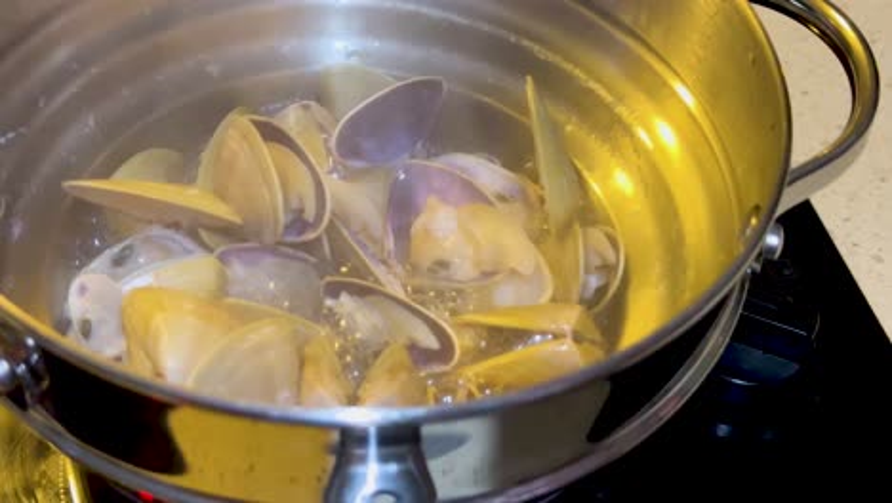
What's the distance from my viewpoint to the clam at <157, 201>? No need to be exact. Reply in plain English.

The picture puts the clam at <157, 201> at a depth of 0.52 m.

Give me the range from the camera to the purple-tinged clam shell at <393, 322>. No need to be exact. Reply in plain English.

The purple-tinged clam shell at <393, 322> lies at roughly 0.50 m from the camera.

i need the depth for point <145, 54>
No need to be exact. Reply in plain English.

In this image, the depth of point <145, 54> is roughly 0.61 m.

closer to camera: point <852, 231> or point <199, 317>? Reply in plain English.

Looking at point <852, 231> and point <199, 317>, what sits nearer the lens is point <199, 317>.

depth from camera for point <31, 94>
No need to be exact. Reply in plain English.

The camera is separated from point <31, 94> by 0.58 m.

